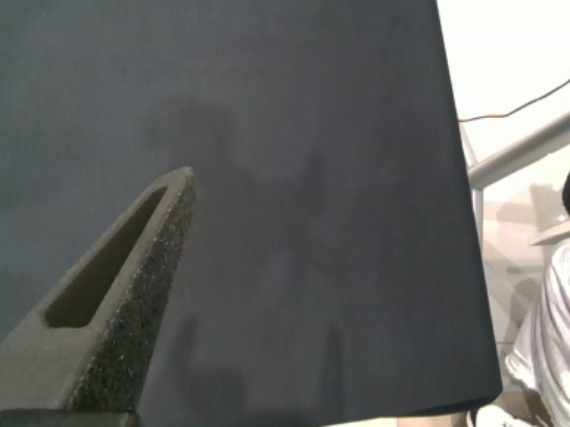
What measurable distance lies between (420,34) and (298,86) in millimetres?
141

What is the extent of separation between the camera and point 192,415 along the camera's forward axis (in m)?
0.326

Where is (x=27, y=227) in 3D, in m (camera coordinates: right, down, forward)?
(-0.170, 0.009, 0.336)

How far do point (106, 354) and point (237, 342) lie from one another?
27.2cm

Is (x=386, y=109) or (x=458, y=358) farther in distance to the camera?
(x=386, y=109)

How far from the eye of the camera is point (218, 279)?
352mm

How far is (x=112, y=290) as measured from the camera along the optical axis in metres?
0.087

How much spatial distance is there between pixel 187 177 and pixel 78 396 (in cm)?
5.9

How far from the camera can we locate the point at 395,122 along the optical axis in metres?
0.414

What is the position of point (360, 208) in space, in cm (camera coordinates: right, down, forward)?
(6.2, -0.4, 38.7)

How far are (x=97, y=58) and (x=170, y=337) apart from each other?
0.216 metres

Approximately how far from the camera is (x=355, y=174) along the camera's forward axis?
394 mm

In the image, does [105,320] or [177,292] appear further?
[177,292]

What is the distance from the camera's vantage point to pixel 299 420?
33.7cm

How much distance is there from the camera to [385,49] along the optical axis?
1.416 feet

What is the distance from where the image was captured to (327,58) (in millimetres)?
417

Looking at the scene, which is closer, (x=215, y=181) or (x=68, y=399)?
(x=68, y=399)

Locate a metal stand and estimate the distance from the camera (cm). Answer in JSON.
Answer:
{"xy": [566, 124], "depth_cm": 78.7}
